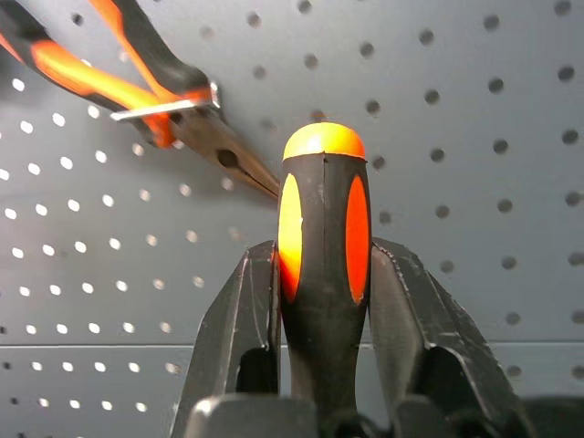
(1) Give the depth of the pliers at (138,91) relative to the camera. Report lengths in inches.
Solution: 5.4 inches
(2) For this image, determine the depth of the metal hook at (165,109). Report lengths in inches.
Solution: 5.3 inches
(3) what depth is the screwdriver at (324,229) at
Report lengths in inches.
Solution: 3.5 inches
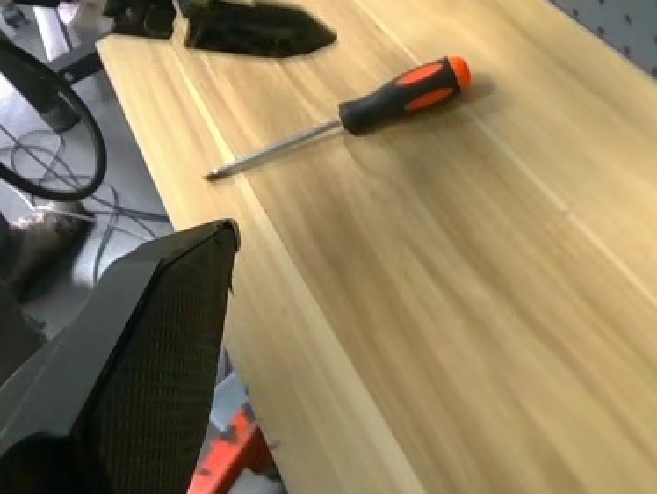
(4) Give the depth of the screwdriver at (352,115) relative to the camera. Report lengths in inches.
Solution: 16.5 inches
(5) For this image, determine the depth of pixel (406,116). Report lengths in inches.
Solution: 16.6 inches
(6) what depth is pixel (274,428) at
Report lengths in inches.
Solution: 13.6 inches
